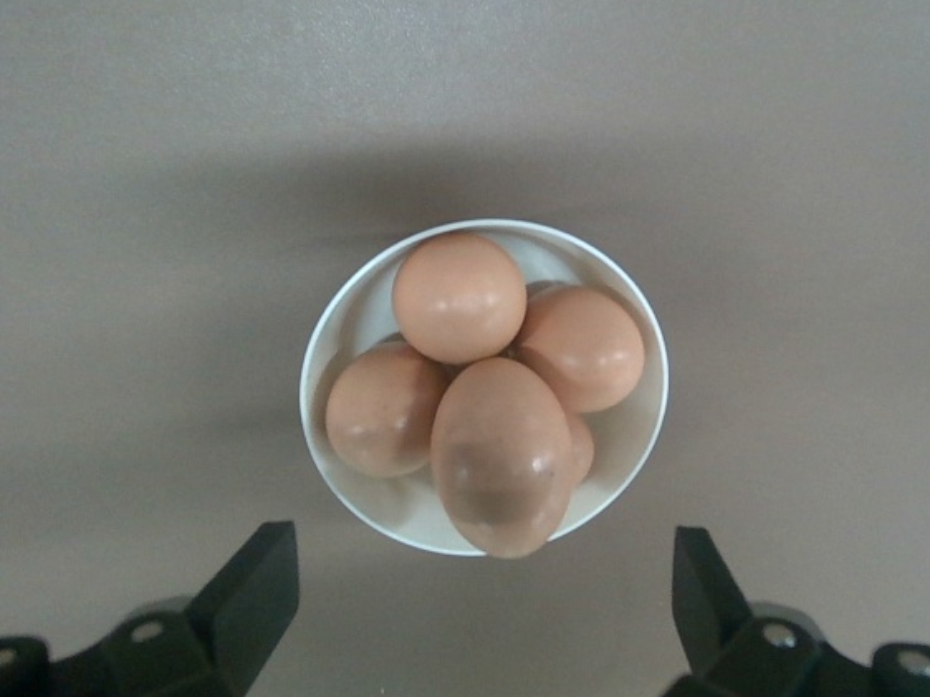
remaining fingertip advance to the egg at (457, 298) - 32mm
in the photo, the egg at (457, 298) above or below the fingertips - Above
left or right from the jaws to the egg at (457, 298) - Left
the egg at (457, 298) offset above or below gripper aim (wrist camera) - Up by 59mm
